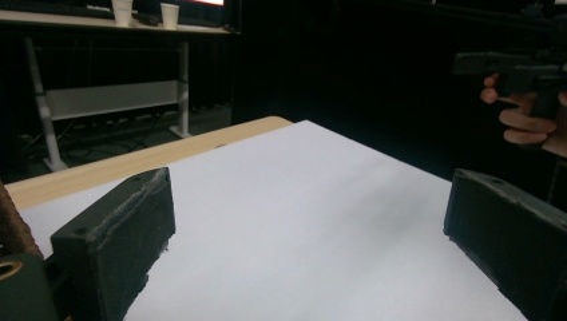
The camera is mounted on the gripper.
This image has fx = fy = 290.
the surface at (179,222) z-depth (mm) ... 364
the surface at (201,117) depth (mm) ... 2260
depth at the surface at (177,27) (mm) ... 1277
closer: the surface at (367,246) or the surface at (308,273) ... surface at (308,273)
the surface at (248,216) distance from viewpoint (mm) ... 393
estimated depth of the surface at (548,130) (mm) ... 335
